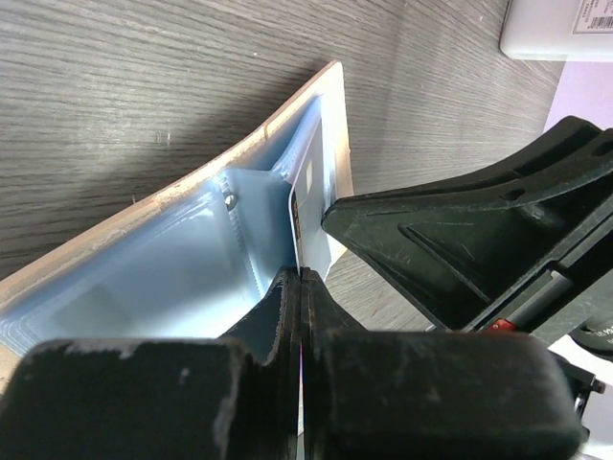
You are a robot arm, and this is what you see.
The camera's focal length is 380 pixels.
Taking depth into account, the surface at 196,383 and the surface at 122,312 are 10.1 centimeters apart.
When the surface at 241,132 and the surface at 122,312 are compared by distance to the camera, the closer is the surface at 122,312.
The distance from the camera to the surface at 196,383 is 3.2 centimeters.
Of the pair the surface at 34,235 and the surface at 393,246, the one farther out is the surface at 393,246.
Out of the surface at 367,107 and the surface at 18,164, closest to the camera is the surface at 18,164.
Going straight from the surface at 34,235 to the surface at 393,246 covers 12.9 centimeters.
Straight-line distance, the surface at 367,107 to the surface at 18,164: 15.5 centimeters.
